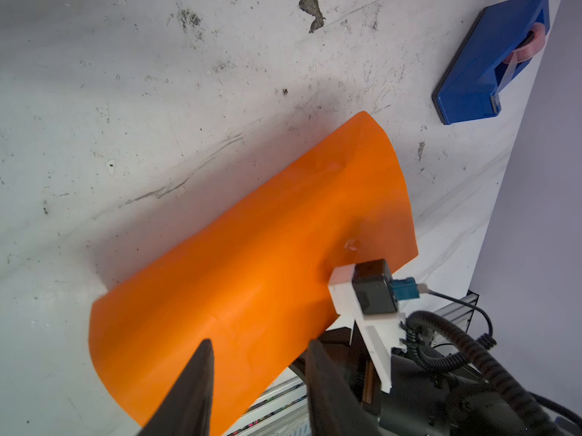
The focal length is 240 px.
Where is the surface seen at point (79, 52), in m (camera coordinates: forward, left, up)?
(0.149, 0.142, 0.104)

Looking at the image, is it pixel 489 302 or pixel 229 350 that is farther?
pixel 489 302

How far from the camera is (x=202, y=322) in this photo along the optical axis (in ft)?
0.555

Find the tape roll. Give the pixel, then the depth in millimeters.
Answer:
(524, 47), 343 millimeters

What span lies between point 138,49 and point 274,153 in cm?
13.8

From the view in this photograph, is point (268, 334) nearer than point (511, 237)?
Yes

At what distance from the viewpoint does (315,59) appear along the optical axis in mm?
254

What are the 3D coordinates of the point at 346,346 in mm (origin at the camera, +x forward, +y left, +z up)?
(245, -51, -115)

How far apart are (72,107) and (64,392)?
0.226 meters

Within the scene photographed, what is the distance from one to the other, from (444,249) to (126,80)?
59.3cm

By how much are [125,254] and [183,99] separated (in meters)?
0.132

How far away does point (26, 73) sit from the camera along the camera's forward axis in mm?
136

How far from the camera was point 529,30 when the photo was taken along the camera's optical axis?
0.343 metres

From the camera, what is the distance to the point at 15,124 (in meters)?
0.139

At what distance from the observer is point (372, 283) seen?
0.194 m

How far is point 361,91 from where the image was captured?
30.1 cm

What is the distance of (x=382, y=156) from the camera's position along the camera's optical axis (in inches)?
9.39

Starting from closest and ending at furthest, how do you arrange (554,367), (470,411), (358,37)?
(470,411) → (358,37) → (554,367)
